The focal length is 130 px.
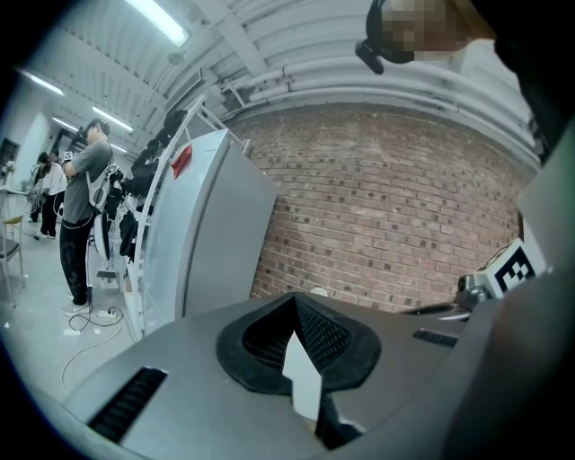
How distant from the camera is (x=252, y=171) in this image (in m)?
0.65

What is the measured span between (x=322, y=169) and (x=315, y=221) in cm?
38.4

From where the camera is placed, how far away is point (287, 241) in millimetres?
899

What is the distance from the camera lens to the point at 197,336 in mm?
47

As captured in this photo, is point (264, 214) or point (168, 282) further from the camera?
point (264, 214)

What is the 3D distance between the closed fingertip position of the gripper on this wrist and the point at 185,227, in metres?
0.48

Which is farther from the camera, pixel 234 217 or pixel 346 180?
pixel 346 180

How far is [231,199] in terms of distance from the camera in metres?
0.57

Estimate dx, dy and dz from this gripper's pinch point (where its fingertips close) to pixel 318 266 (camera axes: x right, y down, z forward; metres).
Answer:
(0.160, 0.179, 0.687)

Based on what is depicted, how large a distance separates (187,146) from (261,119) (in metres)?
1.18

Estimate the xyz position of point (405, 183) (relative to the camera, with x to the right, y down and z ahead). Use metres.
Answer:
(0.724, -0.282, 0.682)

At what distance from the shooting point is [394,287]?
24.21 inches

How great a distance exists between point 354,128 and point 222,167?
102.2cm

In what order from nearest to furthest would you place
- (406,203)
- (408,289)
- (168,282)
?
(168,282), (408,289), (406,203)

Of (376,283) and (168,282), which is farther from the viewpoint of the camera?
(376,283)

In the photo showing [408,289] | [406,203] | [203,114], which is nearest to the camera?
[408,289]

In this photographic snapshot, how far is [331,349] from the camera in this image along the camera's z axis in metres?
0.06

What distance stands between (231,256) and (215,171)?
0.40 m

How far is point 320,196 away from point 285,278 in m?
0.59

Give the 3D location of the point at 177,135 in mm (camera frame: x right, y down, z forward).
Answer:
(-713, -587, 602)

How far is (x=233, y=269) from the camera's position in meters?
0.67

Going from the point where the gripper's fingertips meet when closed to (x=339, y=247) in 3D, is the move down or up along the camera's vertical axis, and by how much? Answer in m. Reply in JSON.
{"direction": "down", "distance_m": 0.061}

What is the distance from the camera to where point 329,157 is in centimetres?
90.3

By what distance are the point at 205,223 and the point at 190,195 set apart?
4.65 inches

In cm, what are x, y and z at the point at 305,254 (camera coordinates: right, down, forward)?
(9.0, 16.7, 84.0)

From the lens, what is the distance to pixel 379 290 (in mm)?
643

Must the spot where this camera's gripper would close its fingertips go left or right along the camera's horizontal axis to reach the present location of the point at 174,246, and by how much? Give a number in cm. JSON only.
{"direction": "left", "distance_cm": 44.1}
